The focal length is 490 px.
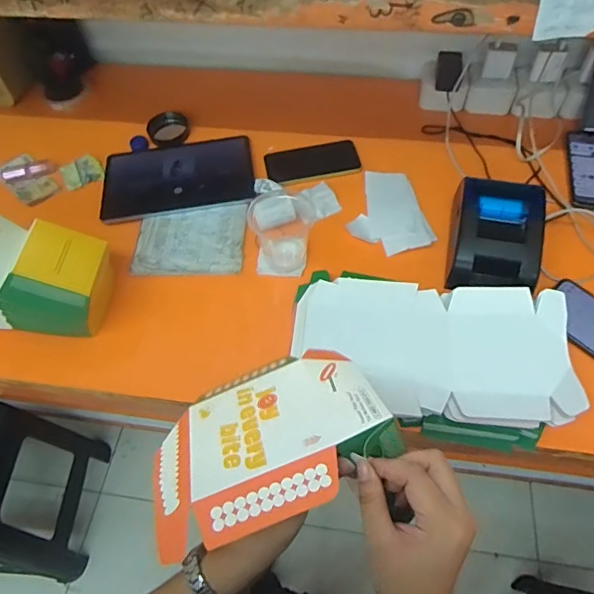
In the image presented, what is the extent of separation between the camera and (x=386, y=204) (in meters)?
0.753

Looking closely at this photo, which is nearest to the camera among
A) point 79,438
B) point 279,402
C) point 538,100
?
point 279,402

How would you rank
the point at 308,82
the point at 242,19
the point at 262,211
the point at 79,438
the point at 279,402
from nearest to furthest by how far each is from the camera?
the point at 279,402 → the point at 242,19 → the point at 262,211 → the point at 308,82 → the point at 79,438

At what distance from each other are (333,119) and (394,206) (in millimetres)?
393

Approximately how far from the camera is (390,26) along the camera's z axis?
53.0 centimetres

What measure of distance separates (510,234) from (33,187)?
2.473 feet

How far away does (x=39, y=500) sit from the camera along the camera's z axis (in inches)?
52.75

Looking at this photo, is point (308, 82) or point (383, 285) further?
point (308, 82)

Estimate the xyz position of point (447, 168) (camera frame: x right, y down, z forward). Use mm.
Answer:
(240, -206, 779)

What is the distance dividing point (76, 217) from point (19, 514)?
98.9 centimetres

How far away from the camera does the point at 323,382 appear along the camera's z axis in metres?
0.403

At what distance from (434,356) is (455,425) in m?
0.085

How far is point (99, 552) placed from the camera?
1.295 meters

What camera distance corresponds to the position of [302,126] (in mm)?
1061

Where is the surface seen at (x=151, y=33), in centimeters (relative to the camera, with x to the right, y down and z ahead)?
(-29.3, -53.1, 98.1)

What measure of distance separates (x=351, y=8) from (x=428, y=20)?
0.084m

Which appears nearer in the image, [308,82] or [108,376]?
[108,376]

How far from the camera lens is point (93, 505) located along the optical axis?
4.264ft

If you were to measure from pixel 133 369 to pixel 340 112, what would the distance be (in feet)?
2.233

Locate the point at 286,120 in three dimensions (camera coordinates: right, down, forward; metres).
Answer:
(-0.022, -0.382, 1.052)

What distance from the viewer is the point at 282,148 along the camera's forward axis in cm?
84.0

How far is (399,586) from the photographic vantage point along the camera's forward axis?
1.013ft

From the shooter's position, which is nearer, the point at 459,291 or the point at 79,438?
the point at 459,291
